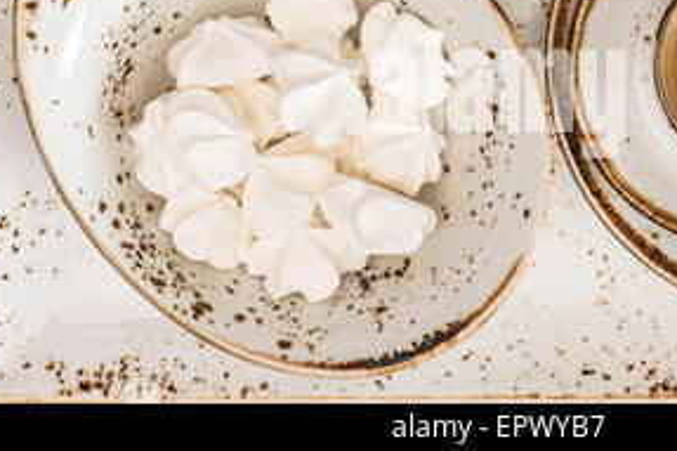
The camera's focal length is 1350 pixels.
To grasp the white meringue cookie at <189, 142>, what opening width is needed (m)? Around 0.035 meters across.
